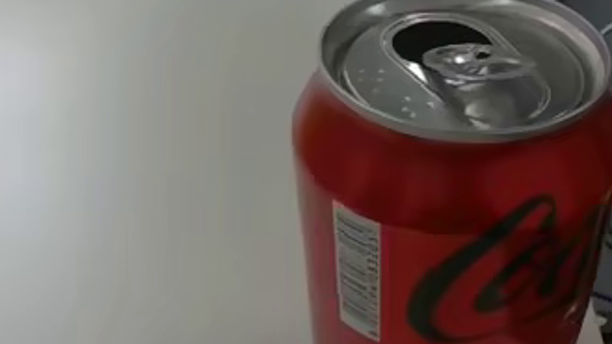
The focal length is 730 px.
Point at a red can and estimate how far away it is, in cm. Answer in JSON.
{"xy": [460, 231], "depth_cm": 12.2}
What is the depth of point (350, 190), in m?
0.13
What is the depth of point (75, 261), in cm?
26.4
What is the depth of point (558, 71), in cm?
13.3
